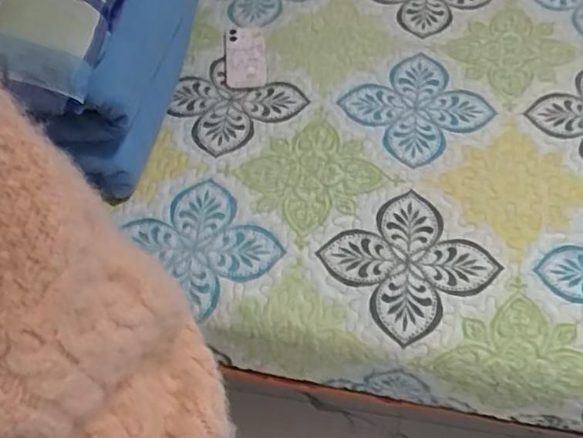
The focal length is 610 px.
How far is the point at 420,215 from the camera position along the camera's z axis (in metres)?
0.948

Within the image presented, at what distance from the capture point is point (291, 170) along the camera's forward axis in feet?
3.218

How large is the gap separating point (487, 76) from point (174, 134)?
54.6cm

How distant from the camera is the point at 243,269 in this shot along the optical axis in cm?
89.8

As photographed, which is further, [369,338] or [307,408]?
[307,408]

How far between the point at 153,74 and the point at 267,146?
229 millimetres

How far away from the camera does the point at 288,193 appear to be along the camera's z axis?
0.961 metres

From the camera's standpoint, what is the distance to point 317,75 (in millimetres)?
1067

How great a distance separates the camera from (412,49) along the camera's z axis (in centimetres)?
109.9

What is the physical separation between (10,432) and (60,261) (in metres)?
0.071

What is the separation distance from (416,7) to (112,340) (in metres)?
1.036

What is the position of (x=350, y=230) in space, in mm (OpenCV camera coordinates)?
(90, 17, 932)

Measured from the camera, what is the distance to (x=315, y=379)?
96.3cm

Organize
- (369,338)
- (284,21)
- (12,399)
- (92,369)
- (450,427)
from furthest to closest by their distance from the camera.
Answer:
1. (450,427)
2. (284,21)
3. (369,338)
4. (92,369)
5. (12,399)

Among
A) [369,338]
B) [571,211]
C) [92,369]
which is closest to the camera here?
[92,369]

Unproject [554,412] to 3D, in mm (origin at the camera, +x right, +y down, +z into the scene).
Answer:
(377, 276, 879)

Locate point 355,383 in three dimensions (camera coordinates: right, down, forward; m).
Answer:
(0.098, 0.253, 0.943)

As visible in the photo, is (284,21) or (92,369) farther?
(284,21)

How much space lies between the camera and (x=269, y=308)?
0.878m

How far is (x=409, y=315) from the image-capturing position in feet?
2.838

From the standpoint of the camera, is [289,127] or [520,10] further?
[520,10]

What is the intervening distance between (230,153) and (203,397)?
68.3 centimetres

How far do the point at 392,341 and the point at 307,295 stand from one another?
13.6 centimetres
